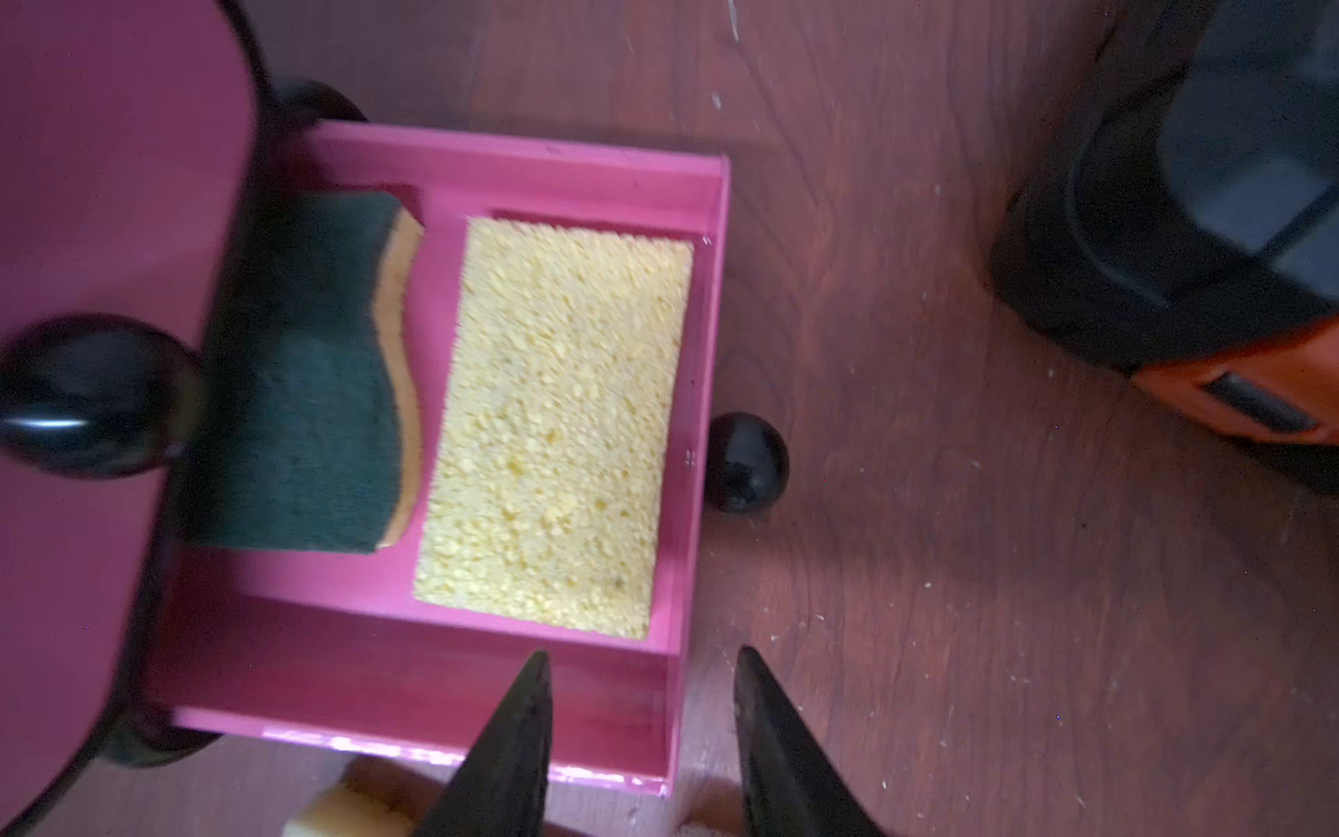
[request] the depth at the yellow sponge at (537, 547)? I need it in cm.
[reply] 15.3 centimetres or so.
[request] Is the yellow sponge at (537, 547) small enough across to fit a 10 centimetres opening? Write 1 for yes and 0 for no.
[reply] 1
